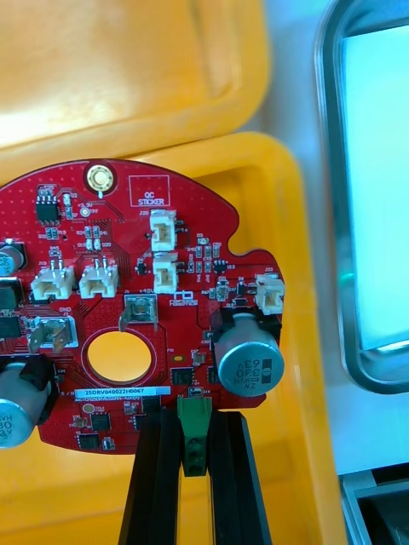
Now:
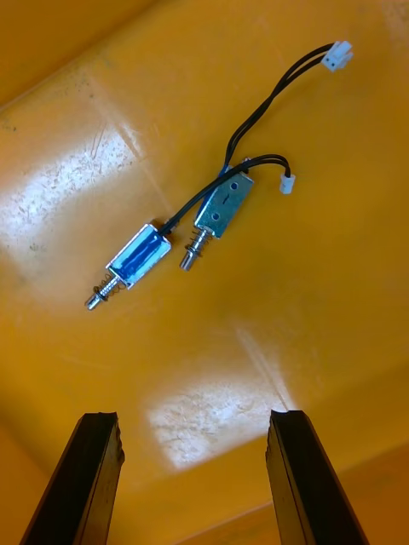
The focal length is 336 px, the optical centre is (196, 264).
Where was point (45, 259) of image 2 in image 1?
out of view
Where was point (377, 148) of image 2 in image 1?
out of view
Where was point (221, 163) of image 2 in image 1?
out of view
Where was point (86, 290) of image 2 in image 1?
out of view
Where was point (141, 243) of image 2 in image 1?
out of view
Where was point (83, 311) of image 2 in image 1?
out of view
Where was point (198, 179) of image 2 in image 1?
out of view
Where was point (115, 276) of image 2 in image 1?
out of view
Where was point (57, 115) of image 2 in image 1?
out of view
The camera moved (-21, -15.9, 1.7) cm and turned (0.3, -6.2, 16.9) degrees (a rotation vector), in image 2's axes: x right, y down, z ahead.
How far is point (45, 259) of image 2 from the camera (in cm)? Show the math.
In image 1: out of view, so can't triangulate
Estimated depth ~ 16.5 cm
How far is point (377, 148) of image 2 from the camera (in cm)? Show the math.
In image 1: out of view, so can't triangulate
Estimated depth ~ 15.3 cm
